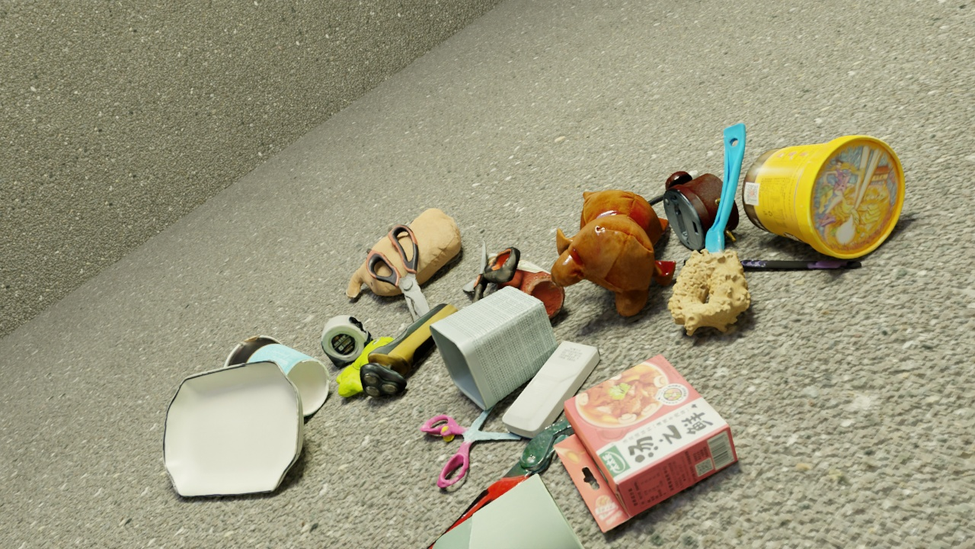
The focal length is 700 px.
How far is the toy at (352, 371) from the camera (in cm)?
94.7
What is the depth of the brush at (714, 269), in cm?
73.6
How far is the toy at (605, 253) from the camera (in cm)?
83.5
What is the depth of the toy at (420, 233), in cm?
113.7
